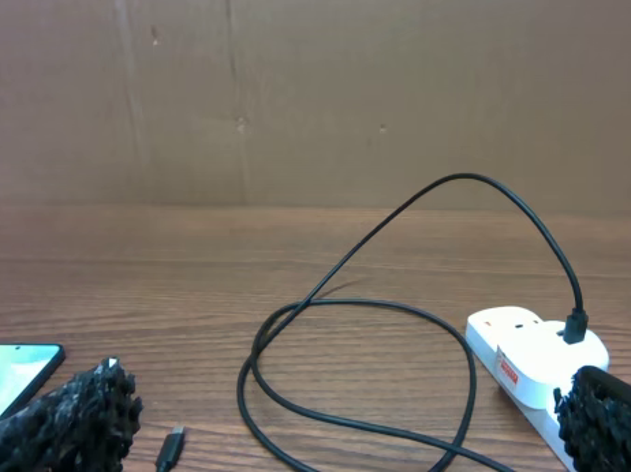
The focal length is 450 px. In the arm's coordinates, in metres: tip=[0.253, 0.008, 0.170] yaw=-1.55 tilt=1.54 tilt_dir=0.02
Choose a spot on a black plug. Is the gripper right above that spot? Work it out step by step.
Black plug: at (577, 328)
Going straight down, the gripper lands: below the picture
Offset right in the picture ~ 0.143 m
Offset up in the picture ~ 0.158 m
Picture right, in the arm's axes = (cos(yaw), sin(yaw)) = (cos(-1.55), sin(-1.55)) = (0.021, -1.000)
Picture up, in the arm's axes = (-sin(yaw), cos(yaw)) = (1.000, 0.021)
Move = offset right * picture right + offset up * picture up = 0.143 * (0.021, -1.000) + 0.158 * (1.000, 0.021) = (0.161, -0.140) m
Target = tip + move = (0.253, 0.008) + (0.161, -0.140) = (0.414, -0.132) m
Length of the move = sqrt(0.161**2 + (-0.140)**2) = 0.213 m
Lined up (within 0.02 m)? 0.213 >= 0.02, so no
